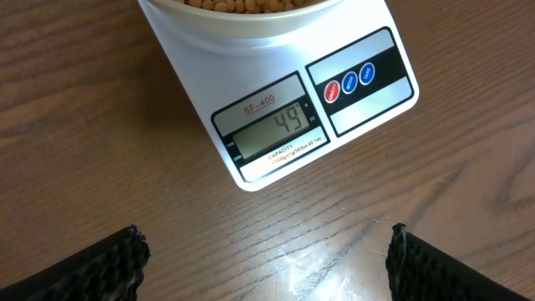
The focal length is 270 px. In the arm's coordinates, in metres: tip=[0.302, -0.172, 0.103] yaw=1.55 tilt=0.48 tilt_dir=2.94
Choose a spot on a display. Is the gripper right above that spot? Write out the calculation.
Display: at (287, 121)
Spot straight below the gripper: (253, 198)
Offset right in the image ≈ 0.022 m
Offset up in the image ≈ 0.055 m
Image right, in the arm's axes = (cos(yaw), sin(yaw)) = (cos(1.55), sin(1.55)) = (0.021, 1.000)
Image up, in the arm's axes = (-sin(yaw), cos(yaw)) = (-1.000, 0.021)
Move = offset right * image right + offset up * image up = 0.022 * (0.021, 1.000) + 0.055 * (-1.000, 0.021) = (-0.055, 0.023) m
Goal = tip + move = (0.302, -0.172) + (-0.055, 0.023) = (0.247, -0.149) m
Distance to move = sqrt((-0.055)^2 + 0.023^2) = 0.060 m
Lined up (within 0.02 m)? 0.060 >= 0.02, so no
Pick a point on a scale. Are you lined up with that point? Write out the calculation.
Scale: at (292, 91)
Spot straight below the gripper: (253, 198)
Offset right in the image ≈ 0.025 m
Offset up in the image ≈ 0.076 m
Image right, in the arm's axes = (cos(yaw), sin(yaw)) = (cos(1.55), sin(1.55)) = (0.021, 1.000)
Image up, in the arm's axes = (-sin(yaw), cos(yaw)) = (-1.000, 0.021)
Move = offset right * image right + offset up * image up = 0.025 * (0.021, 1.000) + 0.076 * (-1.000, 0.021) = (-0.075, 0.027) m
Goal = tip + move = (0.302, -0.172) + (-0.075, 0.027) = (0.227, -0.145) m
Distance to move = sqrt((-0.075)^2 + 0.027^2) = 0.080 m
Lined up (within 0.02 m)? 0.080 >= 0.02, so no
